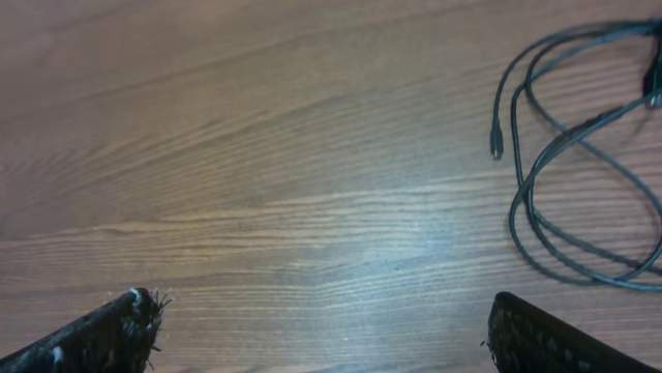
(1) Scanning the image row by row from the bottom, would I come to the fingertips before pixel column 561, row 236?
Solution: Yes.
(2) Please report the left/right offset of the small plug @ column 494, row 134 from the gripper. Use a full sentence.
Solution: With respect to the gripper tips, the lateral displacement of the small plug @ column 494, row 134 is 16.4 centimetres right.
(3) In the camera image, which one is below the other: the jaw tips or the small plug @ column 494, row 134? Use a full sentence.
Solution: In the camera image, the jaw tips are below the small plug @ column 494, row 134.
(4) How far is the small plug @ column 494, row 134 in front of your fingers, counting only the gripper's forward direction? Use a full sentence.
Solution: The small plug @ column 494, row 134 lies ahead of the gripper tips, along the gripper axis, by 25.2 centimetres.
